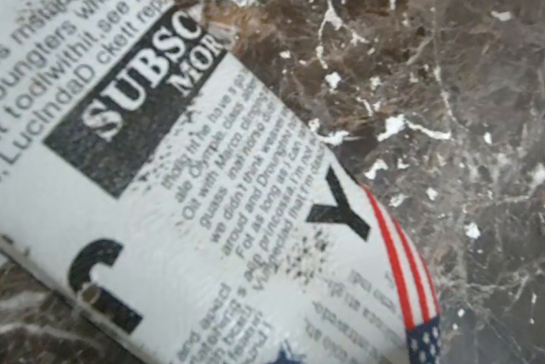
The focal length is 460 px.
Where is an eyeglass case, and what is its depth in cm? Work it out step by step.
Location: (97, 154)
Opposite edges: (37, 277), (217, 39)
Apparent size = √((217 - 37)² + (277 - 39)²) = 298 px
Actual size ≈ 5.7 cm
Depth = focal length × actual size / apparent size = 460 × 5.7 / 298 = 8.8 cm
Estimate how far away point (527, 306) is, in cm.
15.8
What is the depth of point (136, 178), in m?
0.082
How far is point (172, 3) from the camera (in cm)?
10.1
